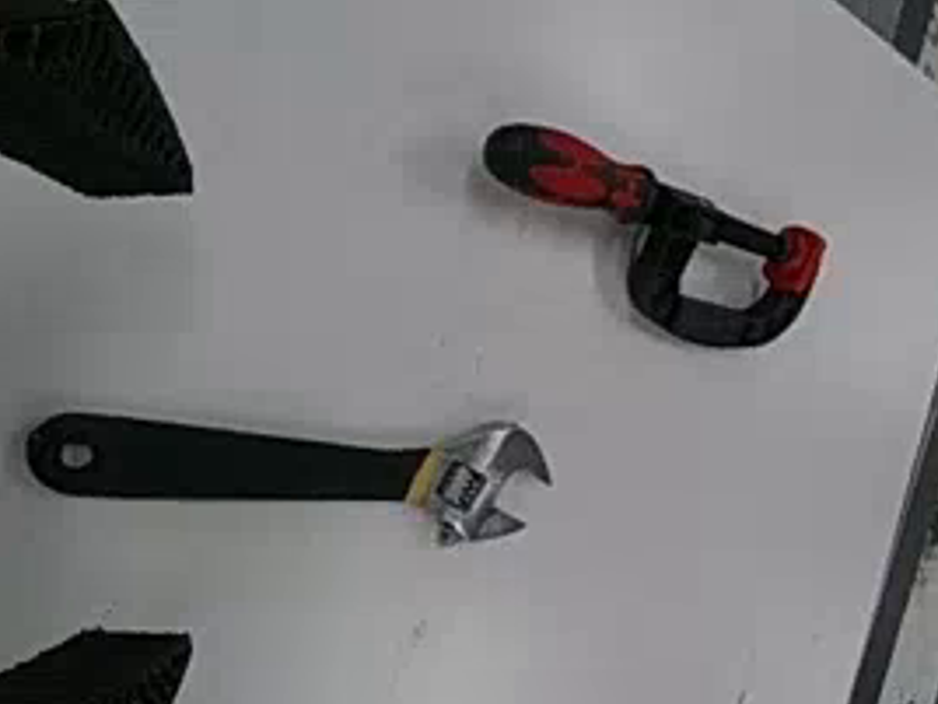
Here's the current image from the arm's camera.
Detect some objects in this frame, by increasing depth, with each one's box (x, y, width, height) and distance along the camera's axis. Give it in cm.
- red black c-clamp: [483, 123, 343, 224], 26.5 cm
- black adjustable wrench: [28, 413, 525, 133], 30.1 cm

